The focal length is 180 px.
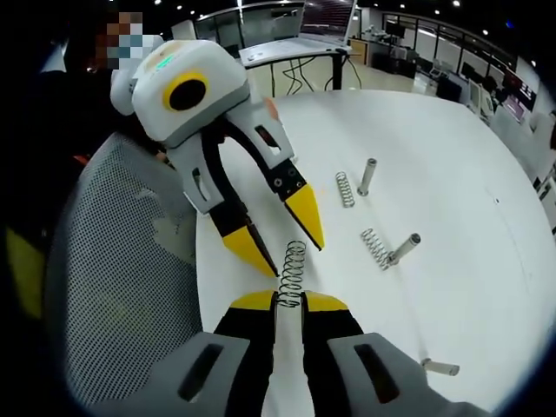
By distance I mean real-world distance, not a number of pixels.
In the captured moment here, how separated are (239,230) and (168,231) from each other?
0.150 meters

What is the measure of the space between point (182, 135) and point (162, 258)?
15.8 centimetres

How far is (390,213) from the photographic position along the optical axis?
0.706ft

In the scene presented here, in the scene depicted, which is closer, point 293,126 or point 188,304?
point 188,304

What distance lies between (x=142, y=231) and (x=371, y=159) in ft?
0.941

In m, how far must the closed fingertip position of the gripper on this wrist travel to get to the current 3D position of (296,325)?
0.061

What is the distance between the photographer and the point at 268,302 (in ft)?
0.299

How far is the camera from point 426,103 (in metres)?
0.416

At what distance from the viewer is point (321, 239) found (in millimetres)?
132

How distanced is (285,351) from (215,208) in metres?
0.150

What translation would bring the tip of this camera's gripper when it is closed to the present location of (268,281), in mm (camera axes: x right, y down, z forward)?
(-23, 12, 62)

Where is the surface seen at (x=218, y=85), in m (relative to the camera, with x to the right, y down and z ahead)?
(-0.039, -0.074, 0.084)

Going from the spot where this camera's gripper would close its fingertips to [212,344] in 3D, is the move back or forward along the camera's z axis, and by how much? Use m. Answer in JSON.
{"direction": "back", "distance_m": 0.075}

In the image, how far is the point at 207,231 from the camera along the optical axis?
22.9 cm

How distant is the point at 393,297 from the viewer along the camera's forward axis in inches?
6.27

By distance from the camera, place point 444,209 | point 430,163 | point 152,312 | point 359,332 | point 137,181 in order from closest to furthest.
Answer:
point 359,332 < point 152,312 < point 137,181 < point 444,209 < point 430,163

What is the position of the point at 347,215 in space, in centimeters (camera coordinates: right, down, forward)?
(7.8, 0.4, 22.1)

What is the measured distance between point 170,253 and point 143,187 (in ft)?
0.312

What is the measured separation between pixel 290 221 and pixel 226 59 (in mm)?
185

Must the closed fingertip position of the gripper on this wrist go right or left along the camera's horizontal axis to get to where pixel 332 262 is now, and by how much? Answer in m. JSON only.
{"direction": "right", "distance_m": 0.047}

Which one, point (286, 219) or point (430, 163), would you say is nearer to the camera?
point (286, 219)

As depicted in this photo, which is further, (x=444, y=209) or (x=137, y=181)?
(x=444, y=209)

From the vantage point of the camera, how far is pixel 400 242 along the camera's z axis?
192mm

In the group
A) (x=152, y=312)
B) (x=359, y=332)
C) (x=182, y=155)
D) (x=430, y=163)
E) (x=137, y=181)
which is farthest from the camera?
(x=430, y=163)

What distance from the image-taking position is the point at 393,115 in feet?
1.169

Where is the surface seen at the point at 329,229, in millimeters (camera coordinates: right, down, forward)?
(52, 21, 213)

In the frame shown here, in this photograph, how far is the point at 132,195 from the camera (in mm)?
169
